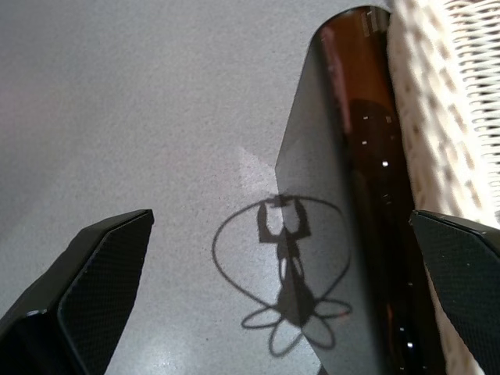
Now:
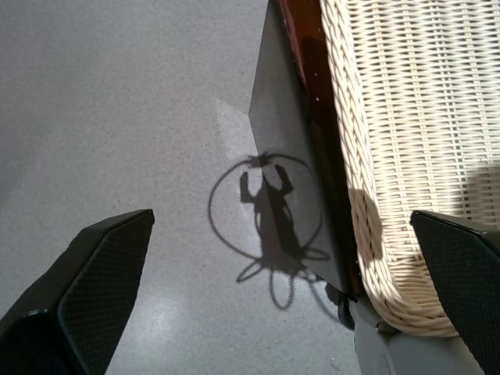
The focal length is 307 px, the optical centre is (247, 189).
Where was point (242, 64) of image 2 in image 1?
[273, 113]
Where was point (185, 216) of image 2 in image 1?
[192, 276]
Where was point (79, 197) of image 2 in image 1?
hidden
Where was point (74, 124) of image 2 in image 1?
[88, 162]
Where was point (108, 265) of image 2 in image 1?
on the gripper
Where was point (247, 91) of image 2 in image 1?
[275, 142]
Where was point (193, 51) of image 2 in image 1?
[221, 96]
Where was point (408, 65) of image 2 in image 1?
out of view
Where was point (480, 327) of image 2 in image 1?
on the gripper
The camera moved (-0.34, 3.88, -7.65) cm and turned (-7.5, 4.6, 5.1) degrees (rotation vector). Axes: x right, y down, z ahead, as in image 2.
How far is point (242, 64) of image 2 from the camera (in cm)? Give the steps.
Same point in image 1: (273, 113)
Lens distortion: small
Without the rotation = (273, 113) rotated by (7.5, -4.6, -5.1) degrees = (240, 68)
Disparity in y = 68 - 64 = 4 px, too small to triangulate
Estimated depth ≈ 60.0 cm
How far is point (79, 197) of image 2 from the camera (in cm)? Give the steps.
Same point in image 1: hidden, so can't triangulate
Estimated depth ≈ 64.8 cm
